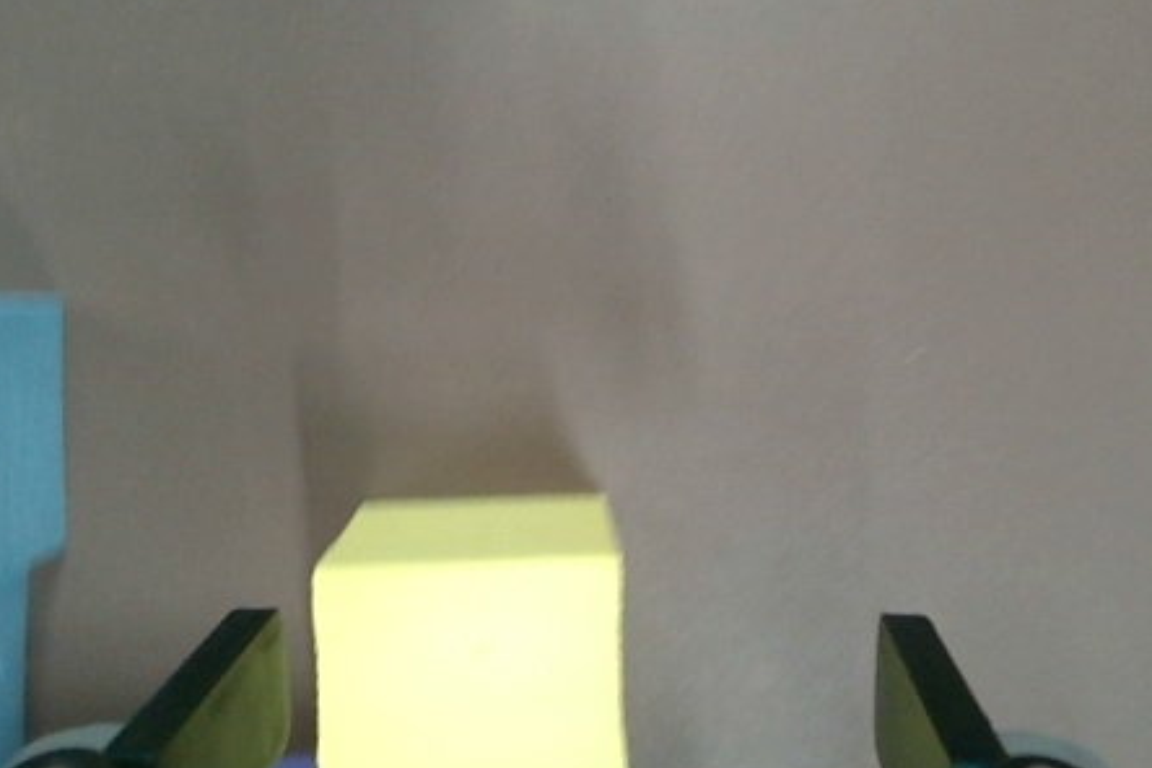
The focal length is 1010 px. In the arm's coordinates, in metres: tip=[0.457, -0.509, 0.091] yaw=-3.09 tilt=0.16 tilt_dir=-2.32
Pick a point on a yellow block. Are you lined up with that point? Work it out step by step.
Yellow block: at (465, 616)
Where the gripper would land: (572, 608)
Error right in the picture ≈ -0.021 m
Error up in the picture ≈ 0.000 m
Picture right, in the arm's axes = (cos(yaw), sin(yaw)) = (cos(-3.09), sin(-3.09)) = (-0.999, -0.052)
Picture up, in the arm's axes = (-sin(yaw), cos(yaw)) = (0.052, -0.999)
Move = error right * picture right + error up * picture up = -0.021 * (-0.999, -0.052) + 0.000 * (0.052, -0.999) = (0.021, 0.001) m
Target = tip + move = (0.457, -0.509) + (0.021, 0.001) = (0.478, -0.508) m
Length of the move = sqrt(0.021^2 + 0.001^2) = 0.021 m
Lined up (within 0.02 m)? 0.021 >= 0.02, so no
